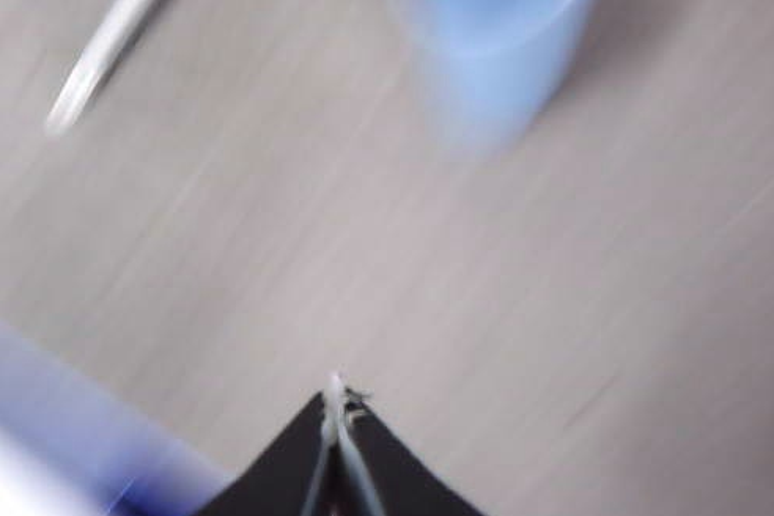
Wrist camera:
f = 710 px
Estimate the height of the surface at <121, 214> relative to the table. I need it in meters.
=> 0.000 m
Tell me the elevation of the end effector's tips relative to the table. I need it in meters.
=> 0.218 m
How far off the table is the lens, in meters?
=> 0.350 m
